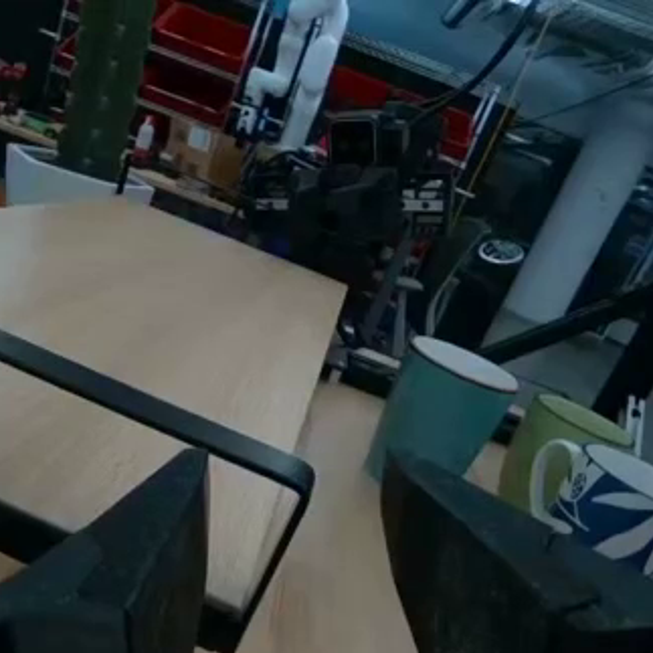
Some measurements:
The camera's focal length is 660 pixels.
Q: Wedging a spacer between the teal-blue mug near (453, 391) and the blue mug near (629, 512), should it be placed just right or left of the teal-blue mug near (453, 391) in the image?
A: right
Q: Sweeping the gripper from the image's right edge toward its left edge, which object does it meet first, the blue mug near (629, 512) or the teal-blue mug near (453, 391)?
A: the blue mug
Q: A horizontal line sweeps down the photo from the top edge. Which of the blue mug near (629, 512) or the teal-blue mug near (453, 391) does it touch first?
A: the teal-blue mug
